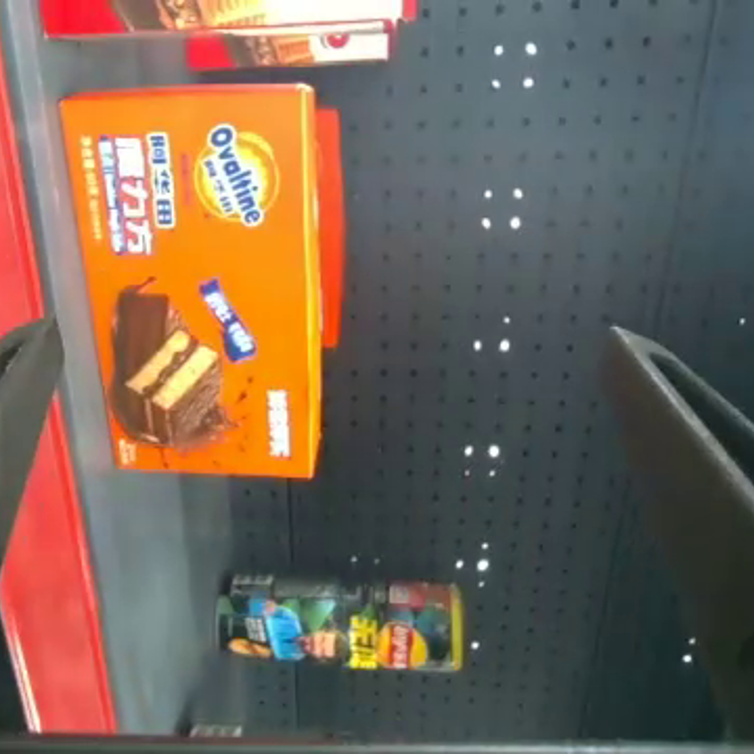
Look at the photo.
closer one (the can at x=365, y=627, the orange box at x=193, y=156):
orange box
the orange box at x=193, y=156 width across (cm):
9.6
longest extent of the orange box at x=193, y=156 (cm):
16.6
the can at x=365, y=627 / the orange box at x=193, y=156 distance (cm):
42.7
